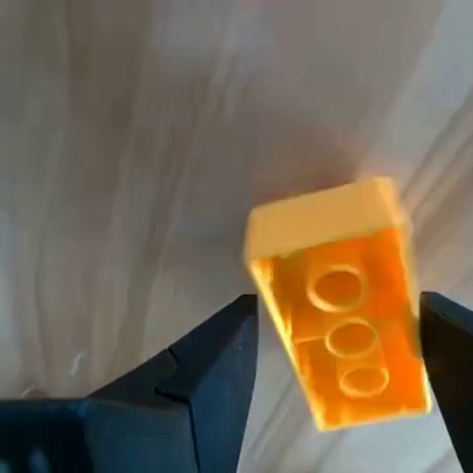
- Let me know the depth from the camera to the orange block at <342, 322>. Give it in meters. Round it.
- approx. 0.10 metres
